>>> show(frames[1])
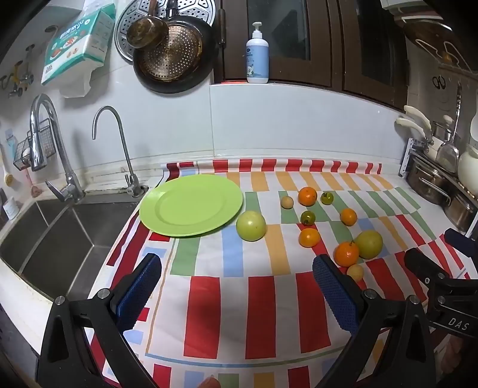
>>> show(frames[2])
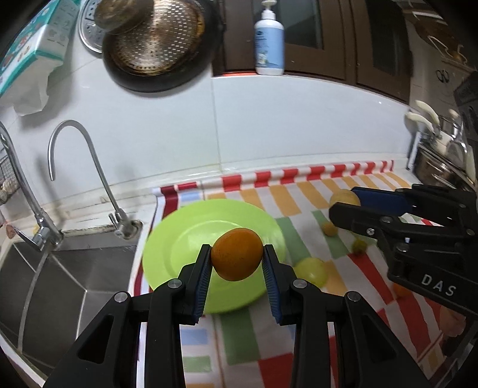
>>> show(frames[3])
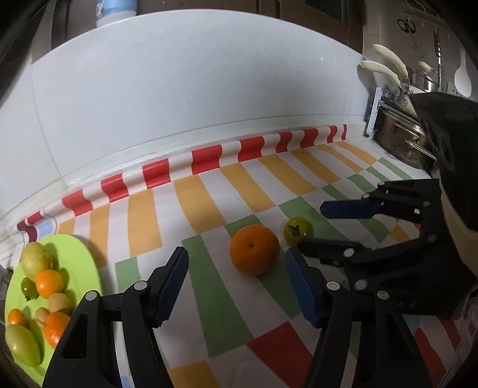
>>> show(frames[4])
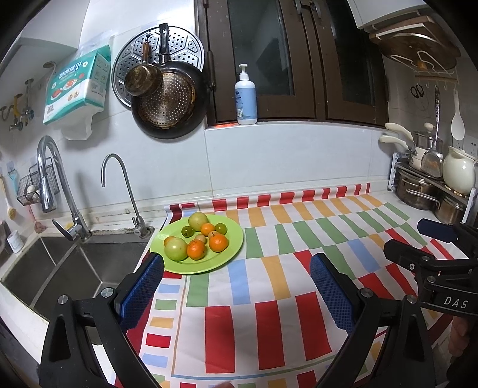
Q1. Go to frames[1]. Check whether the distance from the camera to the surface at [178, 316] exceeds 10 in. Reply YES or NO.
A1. NO.

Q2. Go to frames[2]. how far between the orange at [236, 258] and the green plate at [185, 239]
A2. 8.4 in.

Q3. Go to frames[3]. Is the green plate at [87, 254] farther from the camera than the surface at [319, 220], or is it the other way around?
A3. The surface at [319, 220].

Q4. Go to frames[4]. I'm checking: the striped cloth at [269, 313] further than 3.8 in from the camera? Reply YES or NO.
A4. YES.

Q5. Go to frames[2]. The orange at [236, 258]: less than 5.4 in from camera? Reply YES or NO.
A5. YES.

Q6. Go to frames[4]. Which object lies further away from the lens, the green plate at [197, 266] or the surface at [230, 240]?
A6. The surface at [230, 240].

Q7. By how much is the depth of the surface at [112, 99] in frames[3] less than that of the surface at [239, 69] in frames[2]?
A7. 6.7 in.

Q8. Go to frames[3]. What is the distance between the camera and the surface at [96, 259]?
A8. 6.1 in.

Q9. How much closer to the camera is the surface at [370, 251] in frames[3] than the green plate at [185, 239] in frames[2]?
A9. 8.3 in.

